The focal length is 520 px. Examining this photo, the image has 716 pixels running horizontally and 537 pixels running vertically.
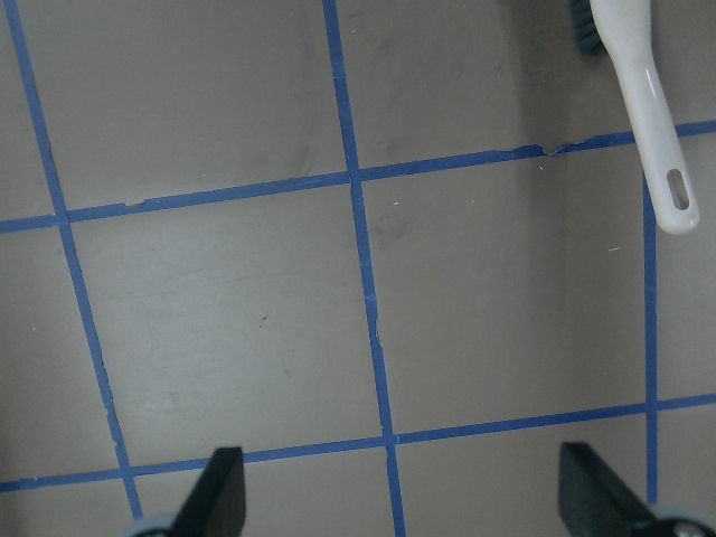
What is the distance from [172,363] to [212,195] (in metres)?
0.155

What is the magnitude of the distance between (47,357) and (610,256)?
49.8cm

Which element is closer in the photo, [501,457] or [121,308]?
[121,308]

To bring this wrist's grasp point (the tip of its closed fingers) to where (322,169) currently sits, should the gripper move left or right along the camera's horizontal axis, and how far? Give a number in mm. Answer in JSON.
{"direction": "left", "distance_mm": 45}

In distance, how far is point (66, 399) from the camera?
467 millimetres

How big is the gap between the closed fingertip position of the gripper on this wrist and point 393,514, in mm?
376

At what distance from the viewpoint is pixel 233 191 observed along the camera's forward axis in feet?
1.398

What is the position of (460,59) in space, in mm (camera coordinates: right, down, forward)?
(75, -160, 403)

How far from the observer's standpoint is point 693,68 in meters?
0.404

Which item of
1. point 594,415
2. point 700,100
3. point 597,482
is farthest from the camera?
point 594,415

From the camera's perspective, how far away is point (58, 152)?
0.419 m

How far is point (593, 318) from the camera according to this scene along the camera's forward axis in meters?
0.449

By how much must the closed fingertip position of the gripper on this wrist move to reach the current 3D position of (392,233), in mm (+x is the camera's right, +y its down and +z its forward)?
(12, -87, 273)

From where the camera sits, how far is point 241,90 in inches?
16.08

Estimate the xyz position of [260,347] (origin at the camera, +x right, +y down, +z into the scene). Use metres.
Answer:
(-0.092, 0.073, 0.455)

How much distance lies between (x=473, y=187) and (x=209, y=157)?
0.217 metres

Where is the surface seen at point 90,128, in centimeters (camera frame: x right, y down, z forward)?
(-22.1, -11.0, 41.5)

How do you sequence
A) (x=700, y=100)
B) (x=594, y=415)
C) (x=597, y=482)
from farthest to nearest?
(x=594, y=415)
(x=700, y=100)
(x=597, y=482)

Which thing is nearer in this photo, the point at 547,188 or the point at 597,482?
the point at 597,482

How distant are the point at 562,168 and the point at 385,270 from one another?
0.547 feet

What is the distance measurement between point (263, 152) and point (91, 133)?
139mm

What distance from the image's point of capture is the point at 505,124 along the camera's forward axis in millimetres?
414

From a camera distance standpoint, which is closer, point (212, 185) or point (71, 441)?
point (212, 185)

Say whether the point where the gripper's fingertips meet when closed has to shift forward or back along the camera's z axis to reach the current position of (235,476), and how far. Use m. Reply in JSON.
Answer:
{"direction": "back", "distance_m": 0.025}

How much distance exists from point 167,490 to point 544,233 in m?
0.416

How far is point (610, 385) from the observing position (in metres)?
0.462

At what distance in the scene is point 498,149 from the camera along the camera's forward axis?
41.8cm
